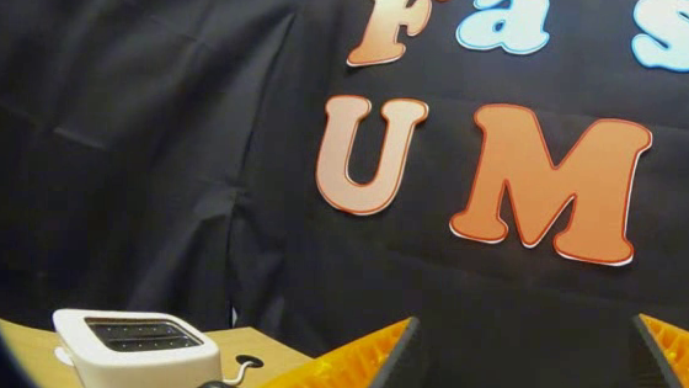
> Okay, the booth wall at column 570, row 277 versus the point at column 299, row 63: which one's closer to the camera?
The booth wall at column 570, row 277
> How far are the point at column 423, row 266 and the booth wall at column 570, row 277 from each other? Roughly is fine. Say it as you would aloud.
Three hundred three millimetres
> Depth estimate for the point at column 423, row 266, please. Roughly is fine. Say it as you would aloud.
Eight hundred twenty-eight millimetres
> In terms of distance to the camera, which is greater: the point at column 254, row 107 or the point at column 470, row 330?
The point at column 254, row 107
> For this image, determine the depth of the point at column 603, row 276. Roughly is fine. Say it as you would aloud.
Six hundred millimetres
